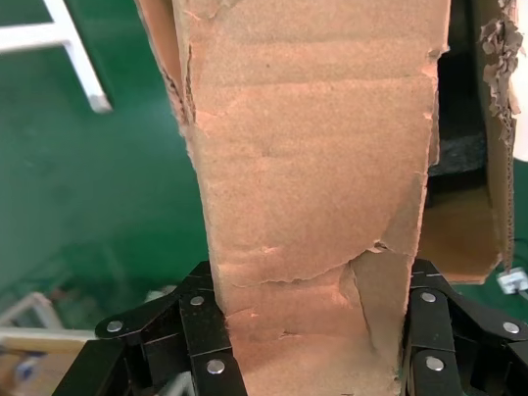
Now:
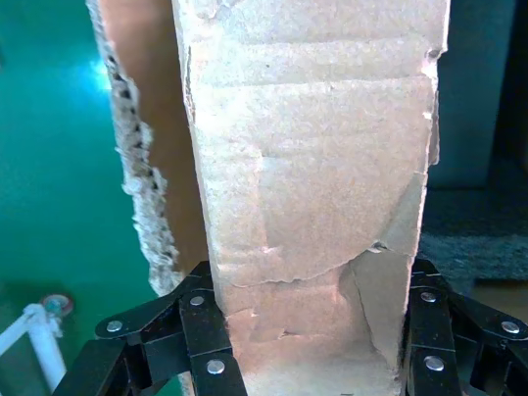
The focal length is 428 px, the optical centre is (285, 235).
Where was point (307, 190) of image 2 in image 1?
moved
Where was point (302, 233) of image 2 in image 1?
moved
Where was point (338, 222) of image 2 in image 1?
moved
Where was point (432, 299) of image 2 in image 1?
on the gripper
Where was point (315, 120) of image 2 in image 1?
moved
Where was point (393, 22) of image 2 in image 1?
moved
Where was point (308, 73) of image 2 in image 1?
moved
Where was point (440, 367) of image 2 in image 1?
on the gripper
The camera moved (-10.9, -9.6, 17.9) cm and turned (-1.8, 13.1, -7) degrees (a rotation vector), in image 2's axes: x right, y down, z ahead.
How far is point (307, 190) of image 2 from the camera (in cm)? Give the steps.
Match in image 1: it moved, so can't triangulate
Depth ~ 10.3 cm
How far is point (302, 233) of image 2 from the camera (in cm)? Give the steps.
Match in image 1: it moved, so can't triangulate
Depth ~ 10.8 cm
